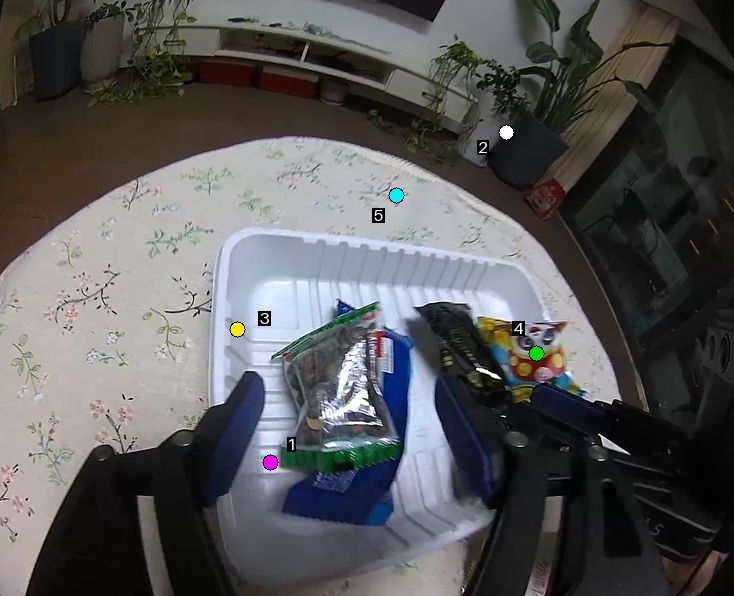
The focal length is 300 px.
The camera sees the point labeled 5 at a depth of 13 inches.
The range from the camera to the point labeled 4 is 8 inches.
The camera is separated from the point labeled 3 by 6 inches.
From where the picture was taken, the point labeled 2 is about 65 inches away.
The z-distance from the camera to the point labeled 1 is 5 inches.
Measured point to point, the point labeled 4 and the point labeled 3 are 8 inches apart.
